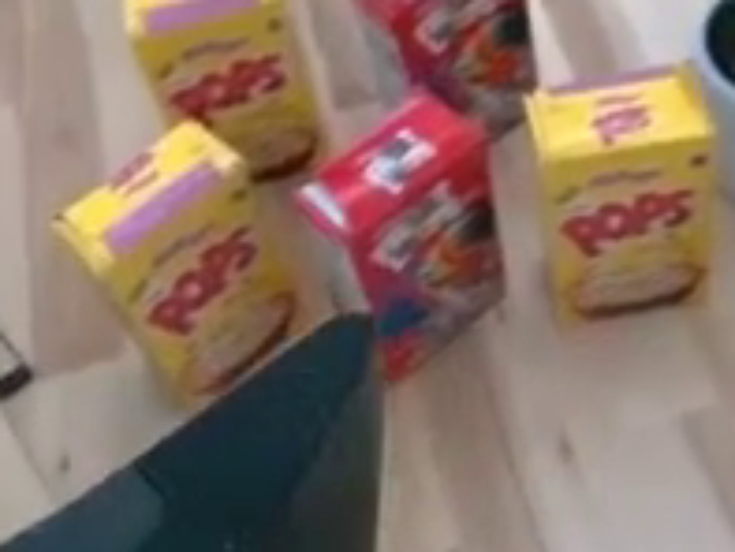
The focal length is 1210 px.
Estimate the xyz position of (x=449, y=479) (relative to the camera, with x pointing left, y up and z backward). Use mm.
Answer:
(-38, -89, -545)

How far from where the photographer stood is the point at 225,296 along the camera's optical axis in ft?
1.803

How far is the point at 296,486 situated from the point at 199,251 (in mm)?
449

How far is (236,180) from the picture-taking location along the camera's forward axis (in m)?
0.509

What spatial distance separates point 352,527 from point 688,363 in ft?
1.587

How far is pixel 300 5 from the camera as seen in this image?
728 mm

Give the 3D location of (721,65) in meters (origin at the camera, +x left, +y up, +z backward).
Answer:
(-0.170, 0.100, -0.559)

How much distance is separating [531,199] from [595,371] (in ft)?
0.341

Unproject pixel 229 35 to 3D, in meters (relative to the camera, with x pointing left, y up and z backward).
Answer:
(0.064, 0.113, -0.568)

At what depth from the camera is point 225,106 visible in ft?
1.975

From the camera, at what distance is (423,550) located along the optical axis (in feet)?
1.738

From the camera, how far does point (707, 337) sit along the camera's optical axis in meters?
0.557

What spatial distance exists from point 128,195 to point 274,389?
1.382 feet

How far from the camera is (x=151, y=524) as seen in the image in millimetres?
70

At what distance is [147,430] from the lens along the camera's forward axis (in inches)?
23.06

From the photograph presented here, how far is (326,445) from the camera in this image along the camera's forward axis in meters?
0.081
